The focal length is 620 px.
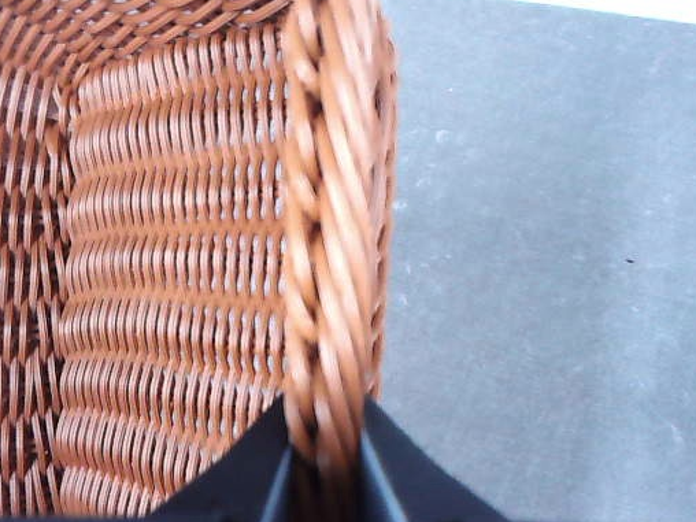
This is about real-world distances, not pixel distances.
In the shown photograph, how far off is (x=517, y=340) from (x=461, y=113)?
0.23 metres

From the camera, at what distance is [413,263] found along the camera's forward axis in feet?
1.64

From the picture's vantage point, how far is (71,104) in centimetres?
23.8

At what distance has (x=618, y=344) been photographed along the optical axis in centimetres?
45.4

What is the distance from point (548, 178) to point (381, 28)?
1.468 feet

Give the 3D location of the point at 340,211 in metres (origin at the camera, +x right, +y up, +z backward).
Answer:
(-0.001, 0.008, -0.096)

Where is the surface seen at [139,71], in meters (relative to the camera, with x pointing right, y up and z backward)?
(-0.075, 0.068, -0.223)

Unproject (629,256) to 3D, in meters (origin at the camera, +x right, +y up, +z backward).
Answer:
(0.220, 0.003, -0.491)

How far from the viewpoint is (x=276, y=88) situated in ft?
0.62

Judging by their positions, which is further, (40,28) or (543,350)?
(543,350)

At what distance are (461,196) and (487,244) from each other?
0.05 metres

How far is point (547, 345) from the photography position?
45.6 cm

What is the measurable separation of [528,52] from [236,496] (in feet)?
1.99

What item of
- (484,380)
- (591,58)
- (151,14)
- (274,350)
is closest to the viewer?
(274,350)

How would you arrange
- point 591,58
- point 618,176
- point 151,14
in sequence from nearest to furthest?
point 151,14
point 618,176
point 591,58

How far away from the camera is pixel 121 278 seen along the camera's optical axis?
0.22 m

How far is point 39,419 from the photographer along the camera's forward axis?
0.744 ft

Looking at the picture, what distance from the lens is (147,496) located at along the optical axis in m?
0.20

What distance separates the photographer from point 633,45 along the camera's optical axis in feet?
1.99

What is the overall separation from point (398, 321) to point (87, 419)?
0.28 m

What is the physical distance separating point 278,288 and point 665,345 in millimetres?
371

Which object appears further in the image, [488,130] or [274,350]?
[488,130]
